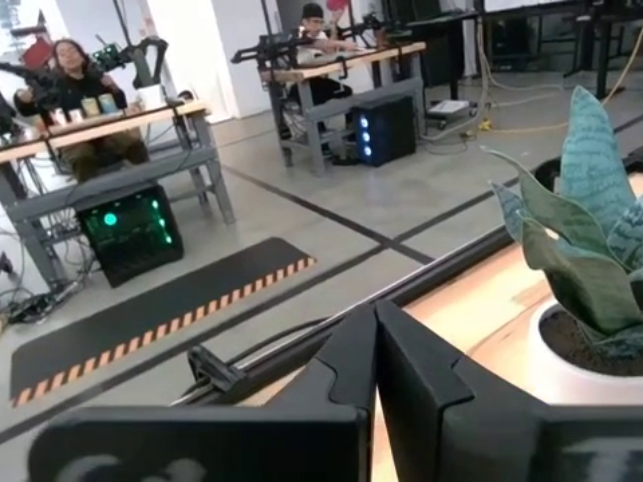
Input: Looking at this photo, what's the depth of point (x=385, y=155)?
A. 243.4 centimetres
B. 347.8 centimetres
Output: B
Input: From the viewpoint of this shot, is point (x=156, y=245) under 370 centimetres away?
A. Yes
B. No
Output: A
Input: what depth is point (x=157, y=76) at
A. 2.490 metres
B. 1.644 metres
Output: A
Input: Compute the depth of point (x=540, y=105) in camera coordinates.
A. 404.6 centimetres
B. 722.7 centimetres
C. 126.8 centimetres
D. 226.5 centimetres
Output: A
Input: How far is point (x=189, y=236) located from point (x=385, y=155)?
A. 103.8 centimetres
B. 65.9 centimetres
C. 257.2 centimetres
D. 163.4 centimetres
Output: D
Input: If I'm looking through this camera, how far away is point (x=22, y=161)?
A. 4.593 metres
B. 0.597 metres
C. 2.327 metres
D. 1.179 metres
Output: C
